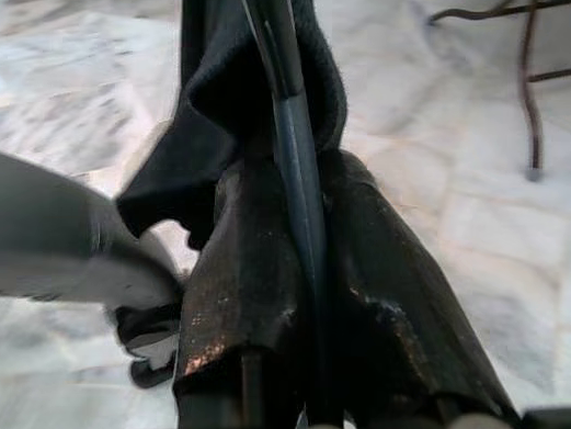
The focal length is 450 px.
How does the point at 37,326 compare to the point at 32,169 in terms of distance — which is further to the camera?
the point at 37,326

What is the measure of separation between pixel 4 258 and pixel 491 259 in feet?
2.56

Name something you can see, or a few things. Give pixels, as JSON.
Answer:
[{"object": "dark hanger", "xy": [280, 58]}]

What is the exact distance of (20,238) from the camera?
0.822 ft

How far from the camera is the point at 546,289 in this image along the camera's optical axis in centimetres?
80.3

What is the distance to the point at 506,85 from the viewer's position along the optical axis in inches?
38.70

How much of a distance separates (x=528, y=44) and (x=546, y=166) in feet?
0.97

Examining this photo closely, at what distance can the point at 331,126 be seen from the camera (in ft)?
0.29

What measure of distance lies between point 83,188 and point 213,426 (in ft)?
0.90

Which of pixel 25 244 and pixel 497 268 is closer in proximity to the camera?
pixel 25 244

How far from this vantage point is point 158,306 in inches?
15.96

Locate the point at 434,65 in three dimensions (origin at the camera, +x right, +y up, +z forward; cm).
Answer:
(34.0, 34.0, 102.8)

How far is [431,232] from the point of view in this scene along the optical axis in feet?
2.74

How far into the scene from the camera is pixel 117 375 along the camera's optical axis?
0.78 m

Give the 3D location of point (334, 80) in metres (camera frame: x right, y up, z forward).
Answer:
(0.009, 0.025, 0.085)

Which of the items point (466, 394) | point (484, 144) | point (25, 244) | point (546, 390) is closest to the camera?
point (466, 394)

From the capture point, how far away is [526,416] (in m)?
0.07

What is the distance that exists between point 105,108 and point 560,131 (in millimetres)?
1009
